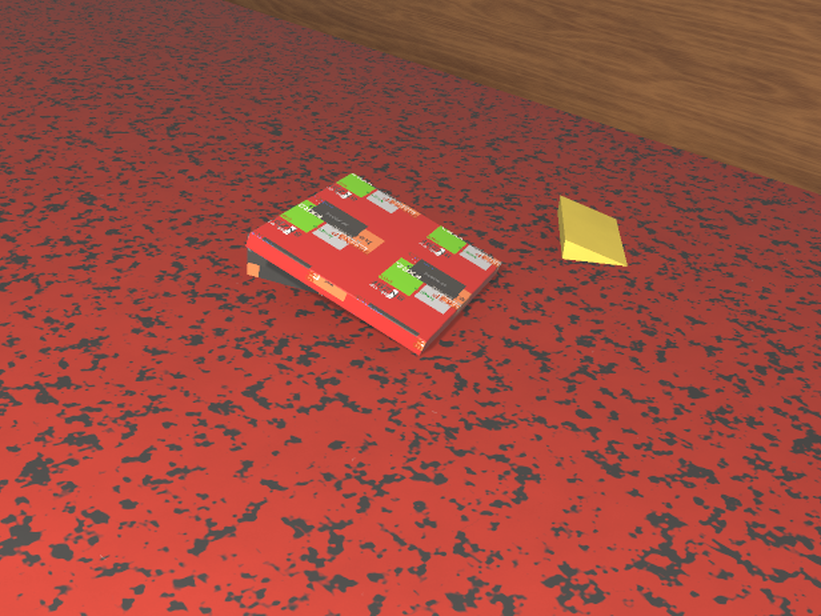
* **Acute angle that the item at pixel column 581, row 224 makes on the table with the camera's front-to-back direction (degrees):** 3
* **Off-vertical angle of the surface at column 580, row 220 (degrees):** 72
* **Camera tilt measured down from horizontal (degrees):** 27
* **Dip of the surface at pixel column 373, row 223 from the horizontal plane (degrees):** 19
